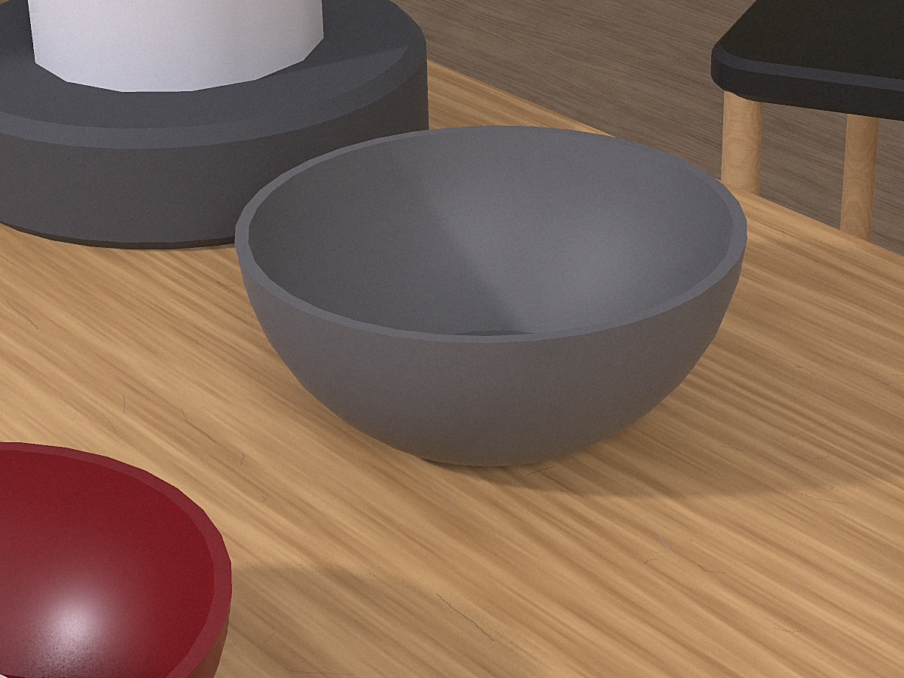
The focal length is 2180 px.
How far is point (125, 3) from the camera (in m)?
0.582
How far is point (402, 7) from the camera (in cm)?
302.6
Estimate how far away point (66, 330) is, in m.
0.546
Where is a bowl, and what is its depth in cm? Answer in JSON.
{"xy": [491, 272], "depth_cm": 53.4}
